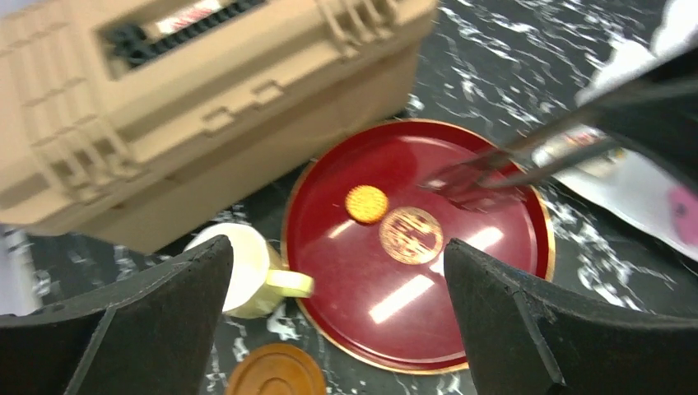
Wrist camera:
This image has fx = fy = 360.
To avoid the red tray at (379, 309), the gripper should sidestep left.
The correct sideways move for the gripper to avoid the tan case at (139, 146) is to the right.
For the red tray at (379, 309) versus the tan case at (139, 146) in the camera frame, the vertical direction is down.
